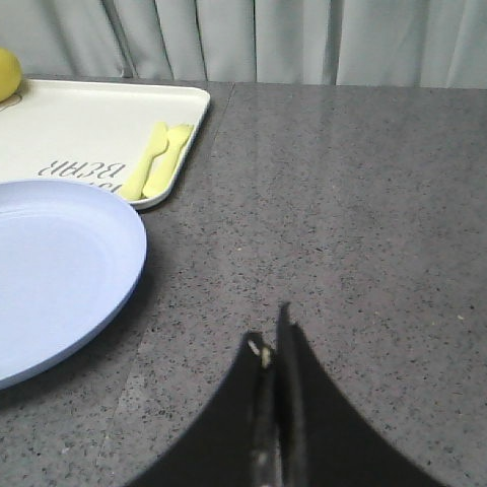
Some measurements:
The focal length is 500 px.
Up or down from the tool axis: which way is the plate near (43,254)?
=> down
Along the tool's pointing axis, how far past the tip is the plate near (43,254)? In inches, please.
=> 11.2 in
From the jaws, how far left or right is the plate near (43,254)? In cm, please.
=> left by 18.9 cm
